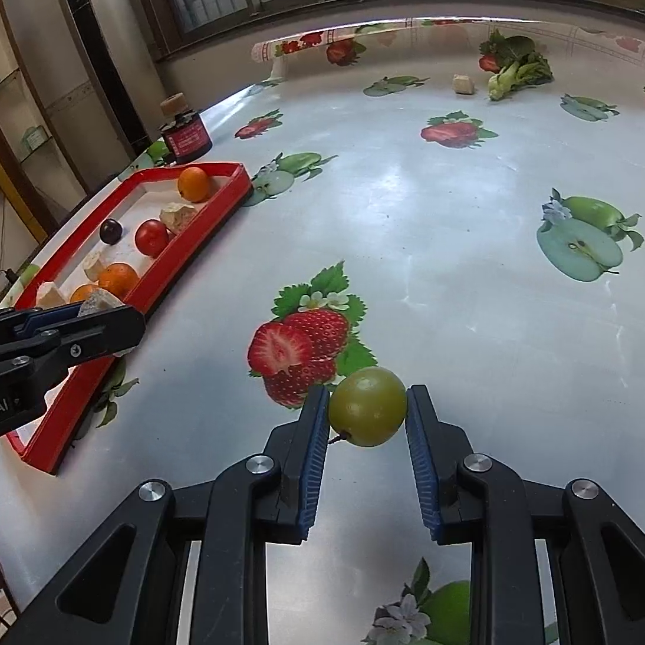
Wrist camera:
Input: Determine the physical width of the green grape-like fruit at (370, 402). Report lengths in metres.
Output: 0.024 m.
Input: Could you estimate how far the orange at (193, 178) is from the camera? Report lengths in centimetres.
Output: 30.2 cm.
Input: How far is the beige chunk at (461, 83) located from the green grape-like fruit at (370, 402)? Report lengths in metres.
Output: 0.417 m.
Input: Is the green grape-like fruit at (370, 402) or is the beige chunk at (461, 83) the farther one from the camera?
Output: The beige chunk.
